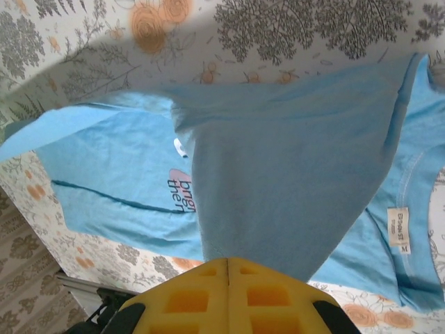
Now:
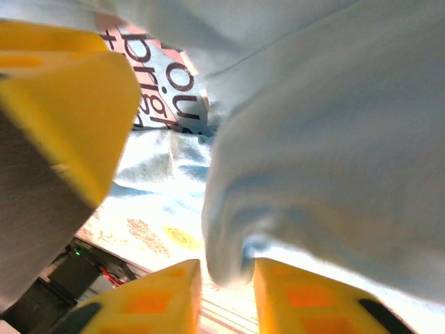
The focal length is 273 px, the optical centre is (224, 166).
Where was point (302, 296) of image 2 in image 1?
on the gripper
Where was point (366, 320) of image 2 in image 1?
on the gripper
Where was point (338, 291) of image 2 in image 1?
on the gripper
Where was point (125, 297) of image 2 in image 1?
on the gripper
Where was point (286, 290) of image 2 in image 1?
on the gripper
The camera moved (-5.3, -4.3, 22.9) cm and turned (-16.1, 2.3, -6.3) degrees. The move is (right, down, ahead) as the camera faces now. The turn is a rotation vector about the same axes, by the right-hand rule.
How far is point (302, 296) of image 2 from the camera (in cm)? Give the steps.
Match in image 1: it moves with the camera, so can't triangulate
Depth ≈ 6.8 cm
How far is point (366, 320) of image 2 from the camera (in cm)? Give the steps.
Match in image 1: it moves with the camera, so can't triangulate
Depth ≈ 5.5 cm
